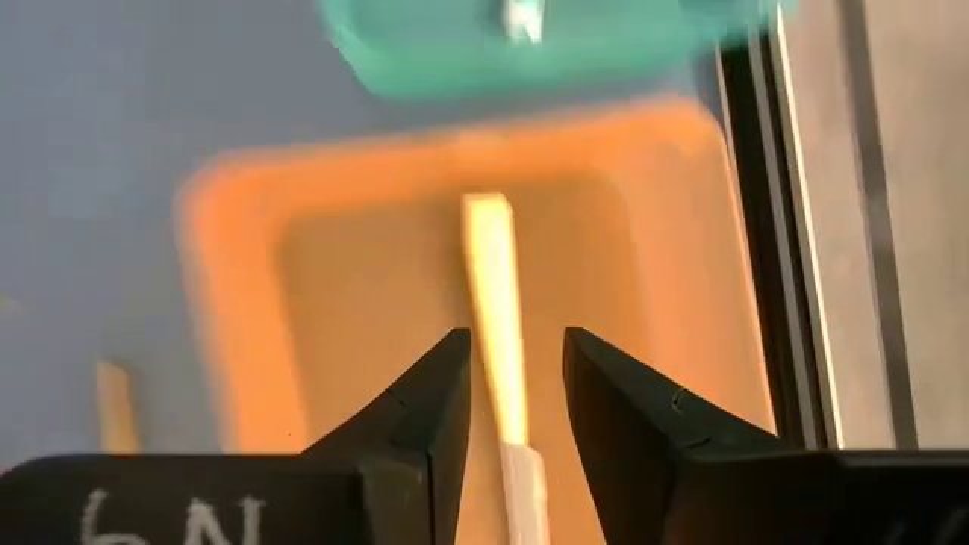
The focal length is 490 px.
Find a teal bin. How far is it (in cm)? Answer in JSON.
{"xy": [426, 47], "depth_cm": 22.8}
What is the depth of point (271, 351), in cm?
21.2
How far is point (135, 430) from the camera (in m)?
0.201
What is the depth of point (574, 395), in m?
0.097
